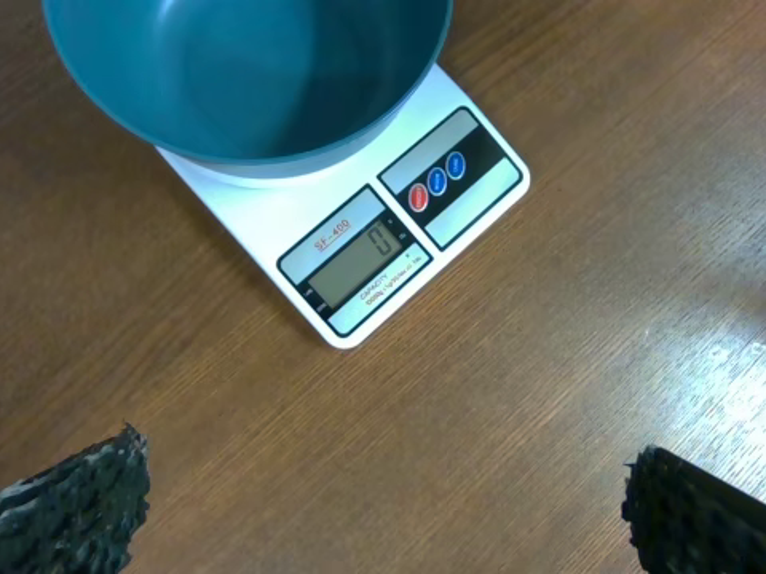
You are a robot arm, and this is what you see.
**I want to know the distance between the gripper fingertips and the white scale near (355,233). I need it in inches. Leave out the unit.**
7.9

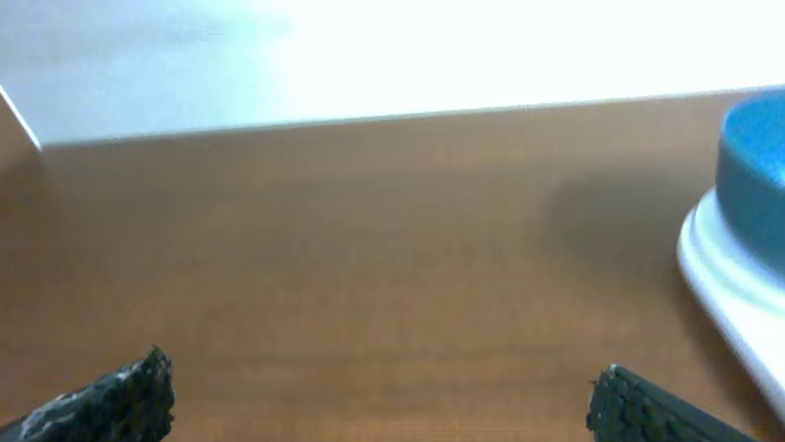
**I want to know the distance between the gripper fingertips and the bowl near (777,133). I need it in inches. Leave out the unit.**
13.3

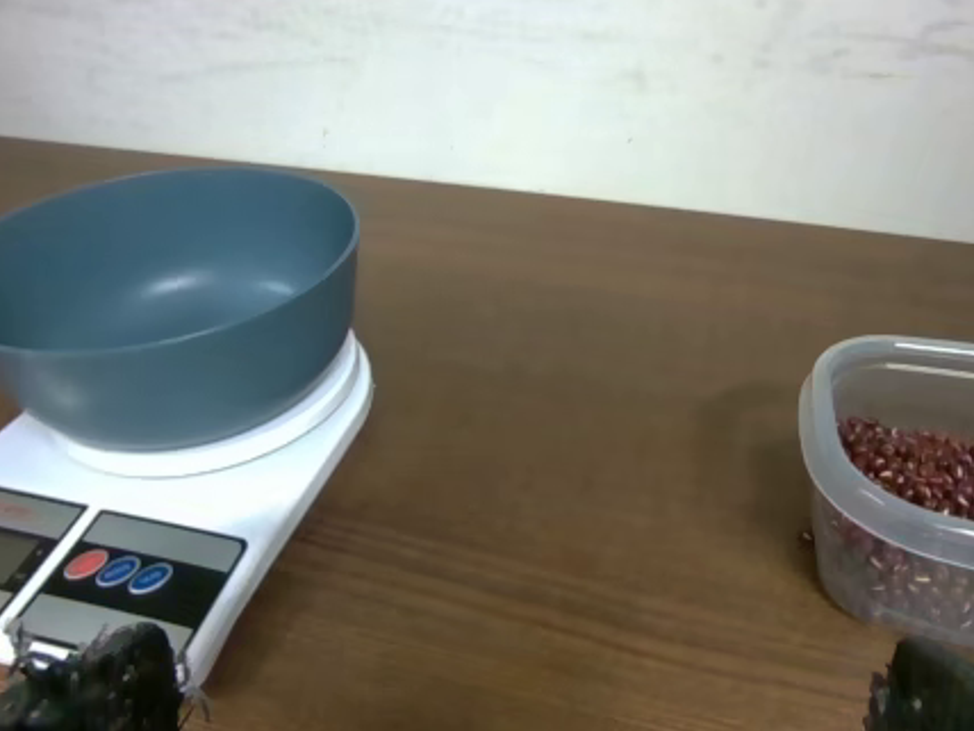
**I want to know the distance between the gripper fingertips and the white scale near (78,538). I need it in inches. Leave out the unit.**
10.5

